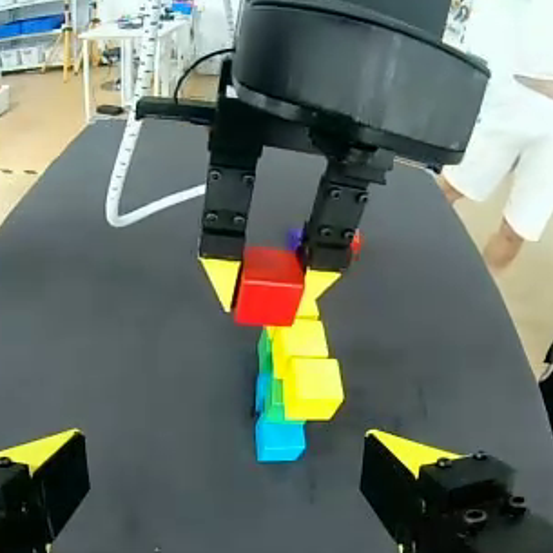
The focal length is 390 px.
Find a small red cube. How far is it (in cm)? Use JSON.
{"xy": [269, 296], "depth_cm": 19.0}
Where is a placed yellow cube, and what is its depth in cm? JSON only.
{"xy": [312, 387], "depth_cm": 22.2}
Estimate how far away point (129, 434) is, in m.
0.275
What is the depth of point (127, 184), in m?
0.507
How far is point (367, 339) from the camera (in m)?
0.366
